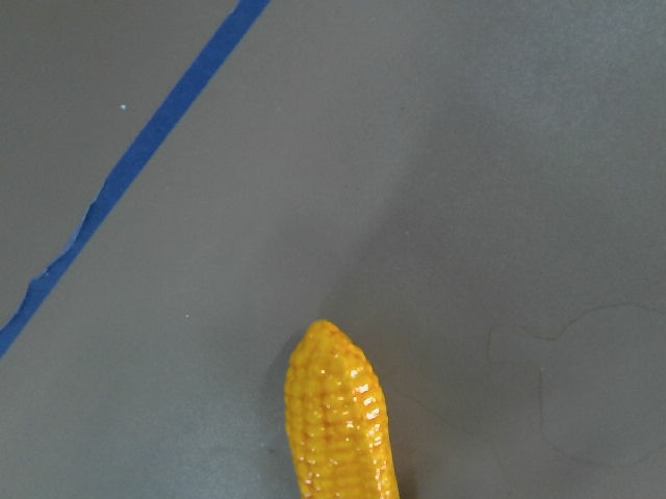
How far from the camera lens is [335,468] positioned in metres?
0.161

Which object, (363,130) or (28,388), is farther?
(28,388)

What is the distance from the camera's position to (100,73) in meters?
0.195

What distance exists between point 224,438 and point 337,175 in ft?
0.401

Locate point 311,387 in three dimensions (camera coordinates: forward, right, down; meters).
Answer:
(0.164, -0.007, 0.048)

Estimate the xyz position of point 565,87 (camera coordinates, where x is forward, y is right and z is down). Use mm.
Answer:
(174, 84, -58)

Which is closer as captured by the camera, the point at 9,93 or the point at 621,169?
the point at 621,169

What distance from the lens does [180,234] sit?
0.199 metres

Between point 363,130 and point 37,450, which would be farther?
point 37,450

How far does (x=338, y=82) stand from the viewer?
18.4 centimetres

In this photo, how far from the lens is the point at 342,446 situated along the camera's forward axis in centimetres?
16.0

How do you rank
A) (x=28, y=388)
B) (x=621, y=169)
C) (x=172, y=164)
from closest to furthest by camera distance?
(x=621, y=169) < (x=172, y=164) < (x=28, y=388)

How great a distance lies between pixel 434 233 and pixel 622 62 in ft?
0.294

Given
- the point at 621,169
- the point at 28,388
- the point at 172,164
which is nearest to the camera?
the point at 621,169

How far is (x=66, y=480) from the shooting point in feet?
0.719

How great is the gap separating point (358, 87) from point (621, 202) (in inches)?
4.19

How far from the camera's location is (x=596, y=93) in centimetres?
17.3

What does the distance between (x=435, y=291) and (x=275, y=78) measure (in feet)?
0.342

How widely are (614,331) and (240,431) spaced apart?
0.510 ft

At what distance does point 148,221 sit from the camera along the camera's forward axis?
20.0cm

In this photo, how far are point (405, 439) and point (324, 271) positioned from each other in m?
0.076

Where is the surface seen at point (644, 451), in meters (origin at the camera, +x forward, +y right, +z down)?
(0.185, 0.121, 0.079)

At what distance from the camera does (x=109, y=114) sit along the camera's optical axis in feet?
0.645
